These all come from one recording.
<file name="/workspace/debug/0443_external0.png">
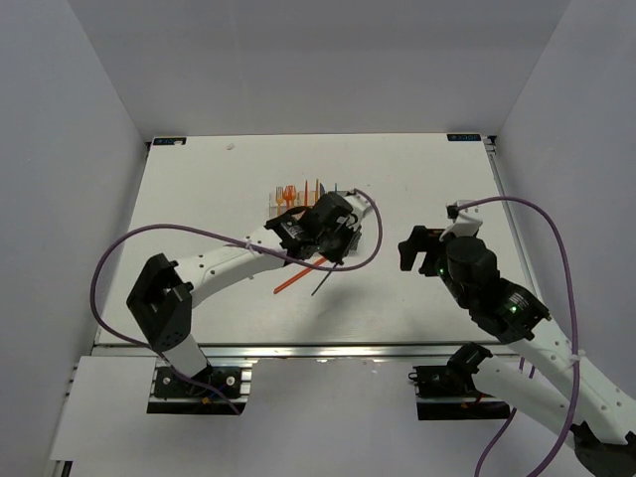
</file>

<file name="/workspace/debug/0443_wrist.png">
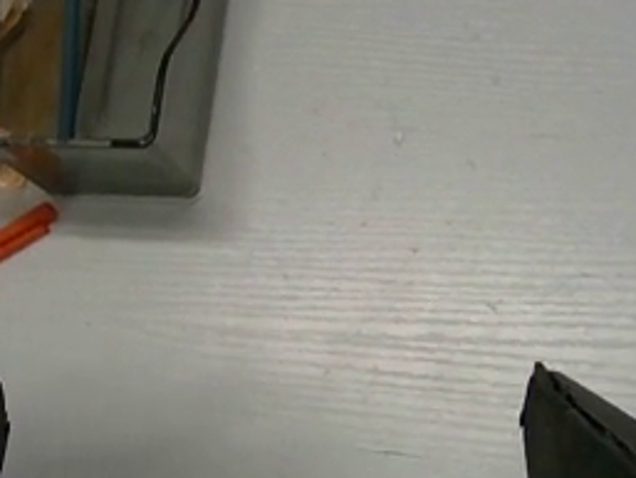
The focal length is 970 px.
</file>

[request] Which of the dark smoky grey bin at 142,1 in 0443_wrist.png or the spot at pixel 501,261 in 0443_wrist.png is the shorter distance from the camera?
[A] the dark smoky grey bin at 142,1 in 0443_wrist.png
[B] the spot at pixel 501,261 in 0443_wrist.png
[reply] B
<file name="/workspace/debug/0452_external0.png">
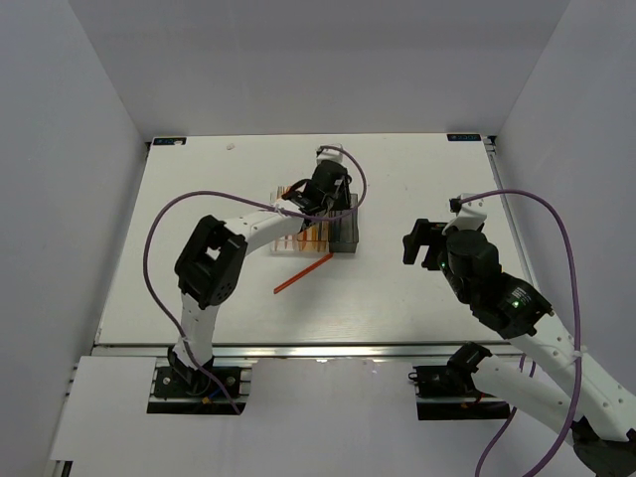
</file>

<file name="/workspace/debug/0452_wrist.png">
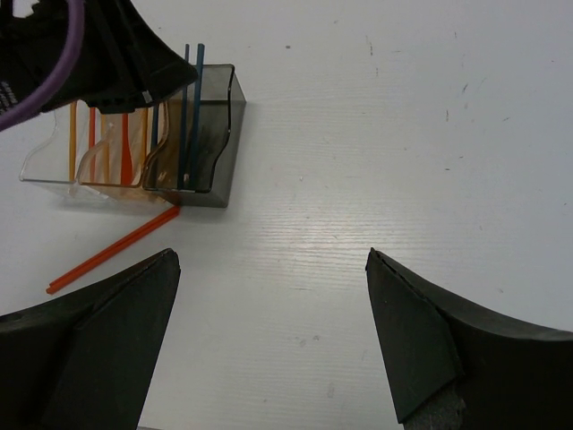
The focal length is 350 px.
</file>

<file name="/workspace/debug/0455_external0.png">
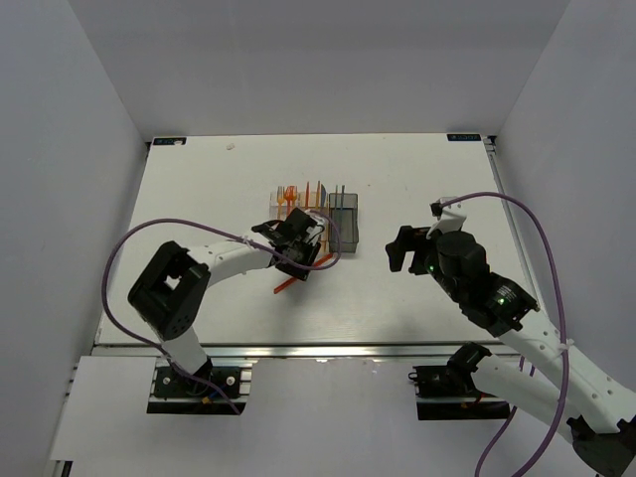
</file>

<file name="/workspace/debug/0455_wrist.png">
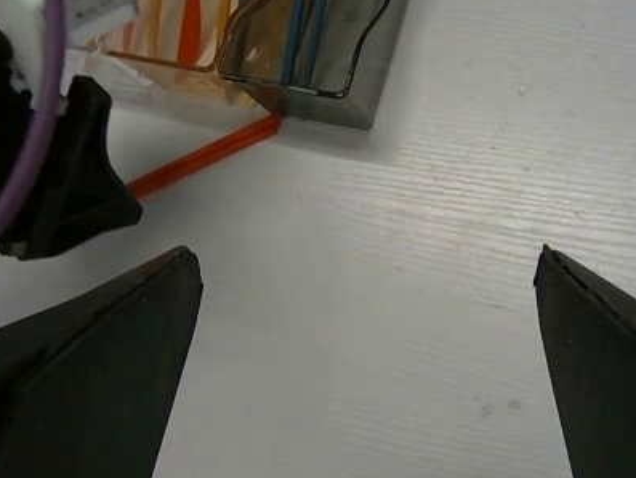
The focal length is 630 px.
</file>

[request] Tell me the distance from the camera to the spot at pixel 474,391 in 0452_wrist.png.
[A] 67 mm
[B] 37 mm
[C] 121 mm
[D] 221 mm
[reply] A
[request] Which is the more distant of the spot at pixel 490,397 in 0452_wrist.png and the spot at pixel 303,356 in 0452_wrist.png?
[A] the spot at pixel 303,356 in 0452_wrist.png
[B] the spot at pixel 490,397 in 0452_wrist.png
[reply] A
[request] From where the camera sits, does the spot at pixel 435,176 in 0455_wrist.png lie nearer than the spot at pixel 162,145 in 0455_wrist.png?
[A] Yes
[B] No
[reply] A
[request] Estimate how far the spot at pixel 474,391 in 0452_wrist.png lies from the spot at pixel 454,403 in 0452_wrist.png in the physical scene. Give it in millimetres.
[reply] 10 mm
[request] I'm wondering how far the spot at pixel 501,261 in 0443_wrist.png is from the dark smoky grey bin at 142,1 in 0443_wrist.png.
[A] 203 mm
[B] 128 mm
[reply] A
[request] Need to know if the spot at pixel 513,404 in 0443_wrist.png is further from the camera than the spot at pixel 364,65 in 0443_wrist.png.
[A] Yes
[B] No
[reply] B
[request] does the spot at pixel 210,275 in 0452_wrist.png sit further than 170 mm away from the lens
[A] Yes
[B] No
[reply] A
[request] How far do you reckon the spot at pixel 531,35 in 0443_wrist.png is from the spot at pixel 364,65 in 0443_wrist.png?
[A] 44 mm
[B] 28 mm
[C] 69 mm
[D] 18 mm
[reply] C
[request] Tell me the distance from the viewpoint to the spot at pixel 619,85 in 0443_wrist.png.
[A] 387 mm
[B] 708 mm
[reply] A
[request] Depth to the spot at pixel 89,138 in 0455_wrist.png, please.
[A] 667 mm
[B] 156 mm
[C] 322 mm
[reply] C
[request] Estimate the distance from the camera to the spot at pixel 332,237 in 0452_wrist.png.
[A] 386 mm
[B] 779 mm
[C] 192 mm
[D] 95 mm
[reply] A
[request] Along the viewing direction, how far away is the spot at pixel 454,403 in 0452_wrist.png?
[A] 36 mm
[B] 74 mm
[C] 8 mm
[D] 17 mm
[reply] B
